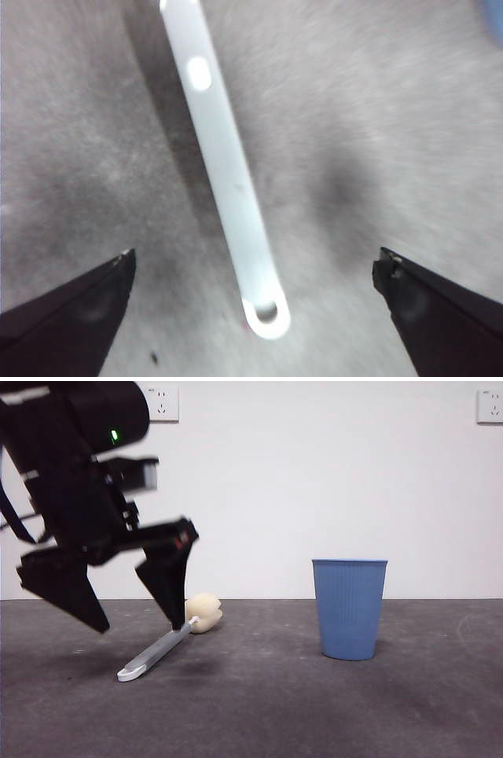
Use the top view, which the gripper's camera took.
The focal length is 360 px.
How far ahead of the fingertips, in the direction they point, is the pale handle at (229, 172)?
5 cm

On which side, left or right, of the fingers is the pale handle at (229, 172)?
Left

